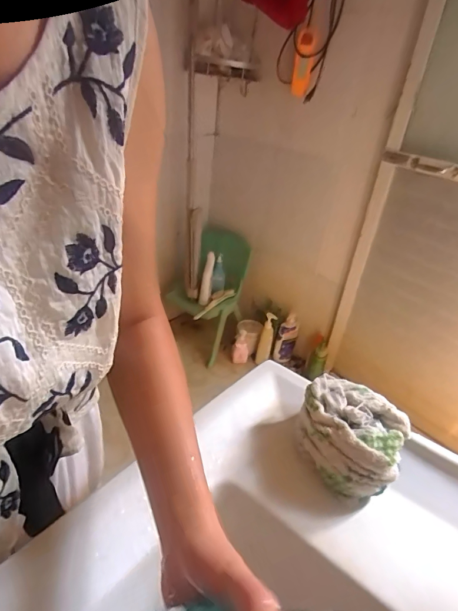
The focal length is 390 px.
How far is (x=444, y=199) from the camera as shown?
1224 mm

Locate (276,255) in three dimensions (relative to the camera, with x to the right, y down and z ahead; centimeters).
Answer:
(21.3, -22.4, 174.1)

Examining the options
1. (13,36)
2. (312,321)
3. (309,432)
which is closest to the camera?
(13,36)

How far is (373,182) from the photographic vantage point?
1317 mm

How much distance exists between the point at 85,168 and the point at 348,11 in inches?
56.87

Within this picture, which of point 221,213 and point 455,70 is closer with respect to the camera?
point 455,70

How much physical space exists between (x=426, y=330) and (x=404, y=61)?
2.821 ft

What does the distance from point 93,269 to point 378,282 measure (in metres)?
1.41

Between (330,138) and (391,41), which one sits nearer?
(391,41)

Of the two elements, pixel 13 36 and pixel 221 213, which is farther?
pixel 221 213

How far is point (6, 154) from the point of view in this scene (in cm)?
18.7

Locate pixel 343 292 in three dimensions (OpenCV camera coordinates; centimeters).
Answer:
(44.3, -4.9, 149.8)

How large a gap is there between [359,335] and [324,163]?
69.7 cm

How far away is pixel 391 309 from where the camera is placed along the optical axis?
1.46 m

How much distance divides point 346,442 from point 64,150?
352mm

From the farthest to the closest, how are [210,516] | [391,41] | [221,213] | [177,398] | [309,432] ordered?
[221,213] → [391,41] → [309,432] → [177,398] → [210,516]

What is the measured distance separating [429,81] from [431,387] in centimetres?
104.2

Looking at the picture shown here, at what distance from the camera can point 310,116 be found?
1.47 m

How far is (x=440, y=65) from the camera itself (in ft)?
4.03

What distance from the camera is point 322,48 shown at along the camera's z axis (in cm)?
127.9

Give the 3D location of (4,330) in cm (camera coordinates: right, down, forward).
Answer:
(-12.0, 1.3, 20.8)

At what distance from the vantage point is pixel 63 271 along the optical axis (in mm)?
226

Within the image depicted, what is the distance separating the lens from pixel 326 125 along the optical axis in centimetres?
142.8
